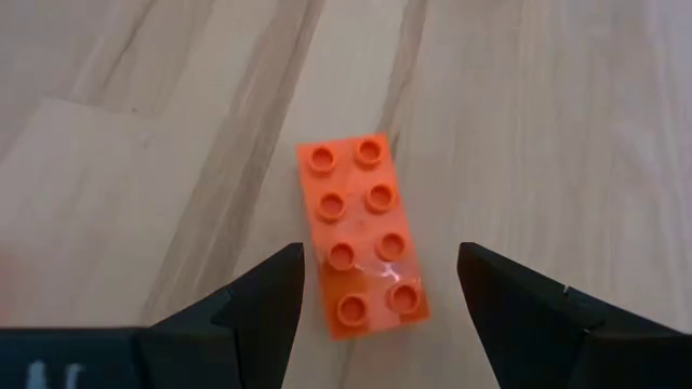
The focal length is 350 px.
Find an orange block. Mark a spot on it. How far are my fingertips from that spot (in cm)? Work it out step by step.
Where the fingertips would meet: at (381, 255), depth ≈ 10.9 cm
Orange block: at (362, 235), depth ≈ 11.4 cm
Forward = object depth - fingertip depth = 11.4 - 10.9 = 0.5 cm
Right of the fingertips ≈ -0.6 cm
Down from the fingertips ≈ -0.6 cm
Distance = √(forward² + right² + down²) = √(0.5² + (-0.6)² + (-0.6)²) = 1.0 cm
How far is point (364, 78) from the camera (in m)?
0.156
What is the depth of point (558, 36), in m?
0.173
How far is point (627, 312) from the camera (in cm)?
6.3
